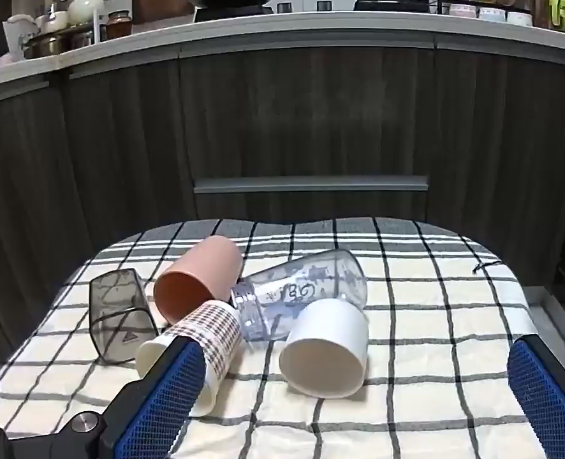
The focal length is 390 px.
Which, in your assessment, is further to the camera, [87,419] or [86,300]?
[86,300]

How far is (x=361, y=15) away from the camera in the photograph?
744 mm

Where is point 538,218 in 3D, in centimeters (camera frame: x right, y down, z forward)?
(68.2, -3.1, 89.6)

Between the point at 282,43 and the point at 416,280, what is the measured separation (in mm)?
631

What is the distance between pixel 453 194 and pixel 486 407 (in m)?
0.742

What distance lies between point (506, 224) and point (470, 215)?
11.1 centimetres

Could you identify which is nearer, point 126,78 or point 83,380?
point 83,380

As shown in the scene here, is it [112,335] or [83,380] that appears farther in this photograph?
[112,335]

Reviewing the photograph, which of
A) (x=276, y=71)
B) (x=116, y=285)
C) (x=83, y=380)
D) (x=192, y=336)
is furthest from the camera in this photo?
(x=276, y=71)

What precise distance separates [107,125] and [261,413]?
3.009ft

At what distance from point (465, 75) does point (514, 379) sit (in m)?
0.869

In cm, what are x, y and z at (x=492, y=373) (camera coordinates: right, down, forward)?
(18.2, 13.1, 29.7)

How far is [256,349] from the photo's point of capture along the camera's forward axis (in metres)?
0.370

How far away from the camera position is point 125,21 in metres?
1.261

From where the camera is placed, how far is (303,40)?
2.660ft

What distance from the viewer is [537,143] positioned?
0.814m

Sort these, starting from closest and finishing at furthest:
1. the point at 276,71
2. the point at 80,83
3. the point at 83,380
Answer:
the point at 83,380, the point at 276,71, the point at 80,83

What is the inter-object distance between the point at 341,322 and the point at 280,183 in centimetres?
69.5

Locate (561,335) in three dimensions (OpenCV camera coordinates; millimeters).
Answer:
(779, 310, 883)

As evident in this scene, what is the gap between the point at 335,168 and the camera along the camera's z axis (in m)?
0.940

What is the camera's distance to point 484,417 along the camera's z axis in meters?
0.257

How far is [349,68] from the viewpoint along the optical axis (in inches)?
32.48

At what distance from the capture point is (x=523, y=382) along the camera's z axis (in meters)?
0.087
